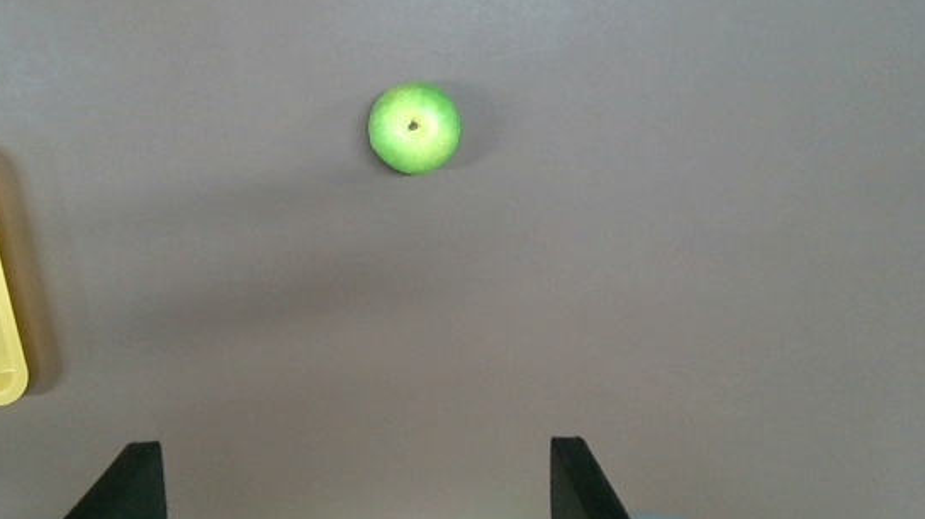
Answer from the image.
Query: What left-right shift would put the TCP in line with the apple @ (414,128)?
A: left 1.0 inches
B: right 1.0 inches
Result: B
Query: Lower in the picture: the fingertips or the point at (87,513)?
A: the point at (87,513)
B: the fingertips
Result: A
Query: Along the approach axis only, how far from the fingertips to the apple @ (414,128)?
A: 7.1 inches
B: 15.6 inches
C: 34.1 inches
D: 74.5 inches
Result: B
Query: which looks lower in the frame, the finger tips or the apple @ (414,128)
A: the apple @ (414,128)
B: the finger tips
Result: B
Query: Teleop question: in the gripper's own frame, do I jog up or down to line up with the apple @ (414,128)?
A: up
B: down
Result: A
